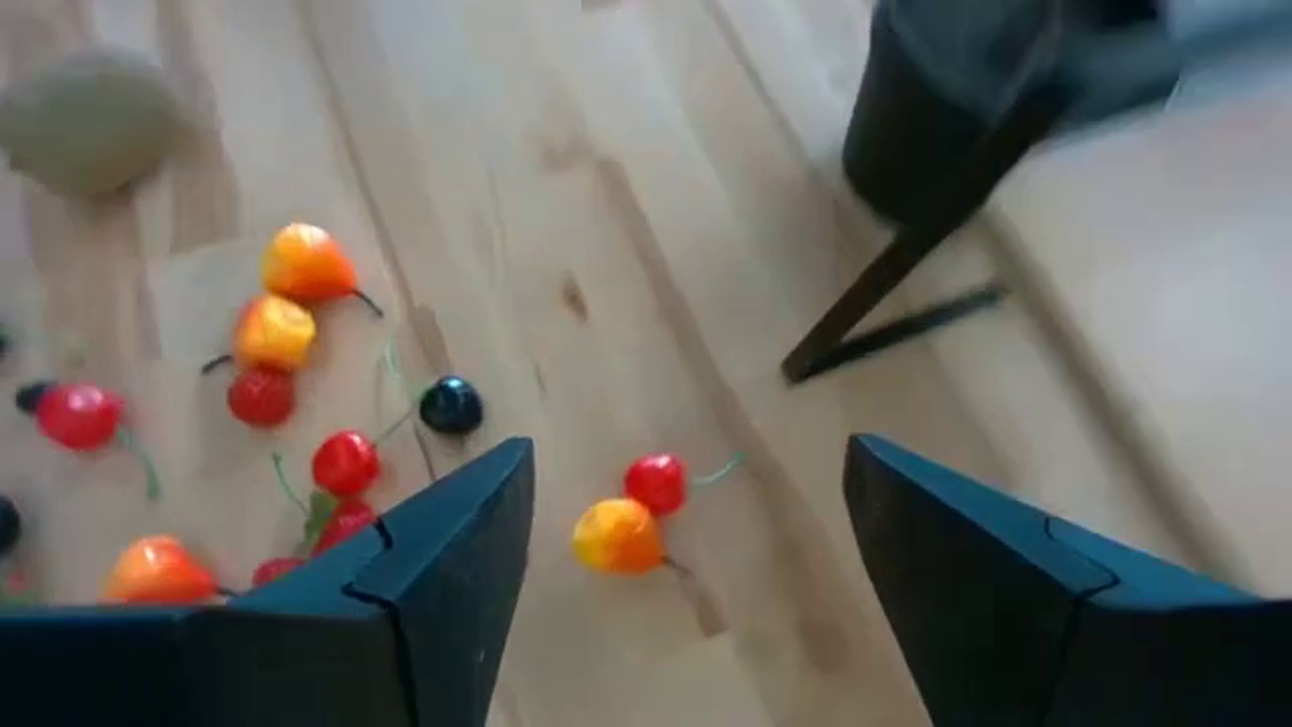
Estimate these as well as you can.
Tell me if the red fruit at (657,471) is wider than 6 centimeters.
No.
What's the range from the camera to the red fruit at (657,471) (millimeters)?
258 millimeters.
